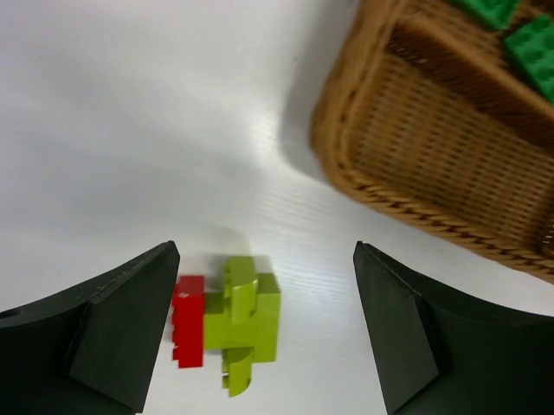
remaining fingertip advance to the wicker tray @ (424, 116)?

14 centimetres

Would you say the red lego is less than 9.6 centimetres from the gripper's fingertips? Write 1 for yes and 0 for no.

0

Sideways move to line up with the wicker tray, please.

12 centimetres to the right

